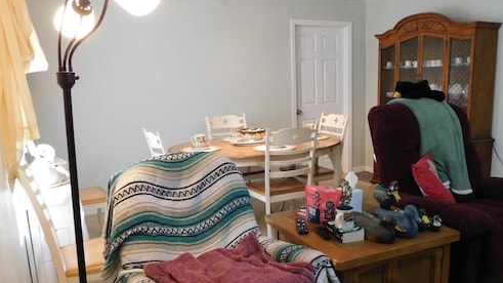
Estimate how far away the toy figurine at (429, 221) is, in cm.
202.7
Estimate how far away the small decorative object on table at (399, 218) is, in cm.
198.3
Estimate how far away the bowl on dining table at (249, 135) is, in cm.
368.9
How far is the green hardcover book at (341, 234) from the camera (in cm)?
189.0
